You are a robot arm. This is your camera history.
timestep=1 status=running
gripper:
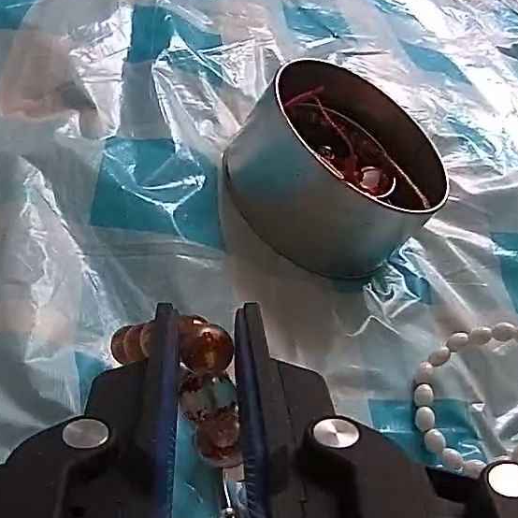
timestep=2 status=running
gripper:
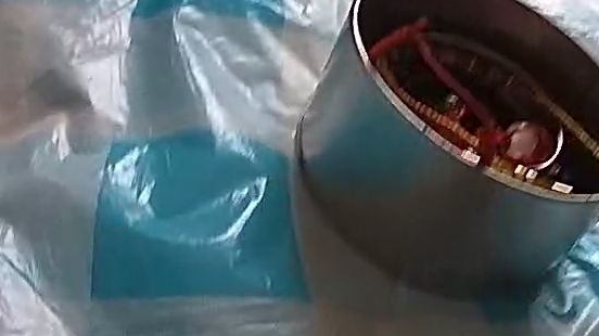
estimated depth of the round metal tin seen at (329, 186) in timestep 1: 22 cm
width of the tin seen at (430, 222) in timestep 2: 9 cm
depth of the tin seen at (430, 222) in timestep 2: 17 cm
